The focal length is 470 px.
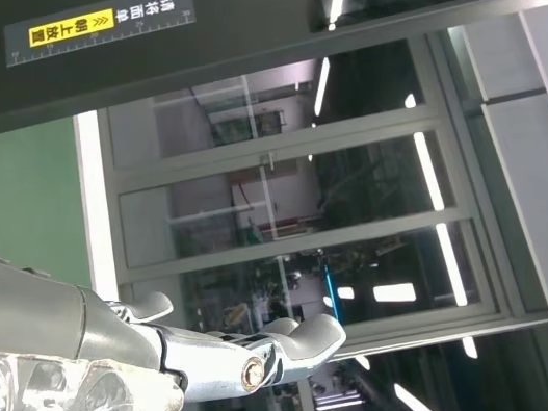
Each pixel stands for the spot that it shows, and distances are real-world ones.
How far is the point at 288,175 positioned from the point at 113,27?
114.35 inches

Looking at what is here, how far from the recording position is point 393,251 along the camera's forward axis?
314.4cm

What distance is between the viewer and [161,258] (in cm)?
329.6

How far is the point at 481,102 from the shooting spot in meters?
3.007

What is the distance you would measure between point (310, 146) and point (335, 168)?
0.239 m

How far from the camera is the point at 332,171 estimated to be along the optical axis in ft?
10.937

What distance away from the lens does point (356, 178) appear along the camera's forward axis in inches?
130.06

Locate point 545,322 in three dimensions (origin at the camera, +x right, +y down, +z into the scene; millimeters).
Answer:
(1491, 644, 2725)

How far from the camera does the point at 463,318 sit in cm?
284.8

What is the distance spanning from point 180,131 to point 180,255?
957mm

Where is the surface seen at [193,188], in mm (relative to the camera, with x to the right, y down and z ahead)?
(-604, -125, 3409)

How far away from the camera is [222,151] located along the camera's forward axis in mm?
3331

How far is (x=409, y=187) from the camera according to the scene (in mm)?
3240

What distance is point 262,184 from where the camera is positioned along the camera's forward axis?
3368 mm

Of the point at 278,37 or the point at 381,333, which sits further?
the point at 381,333

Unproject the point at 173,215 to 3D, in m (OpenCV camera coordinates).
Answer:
(-0.756, 0.077, 3.381)

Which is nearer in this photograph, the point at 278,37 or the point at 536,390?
the point at 278,37

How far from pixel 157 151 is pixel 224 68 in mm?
3093

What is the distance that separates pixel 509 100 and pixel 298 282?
5.690 feet

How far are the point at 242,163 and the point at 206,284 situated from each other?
2.950ft

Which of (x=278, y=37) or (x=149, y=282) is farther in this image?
(x=149, y=282)
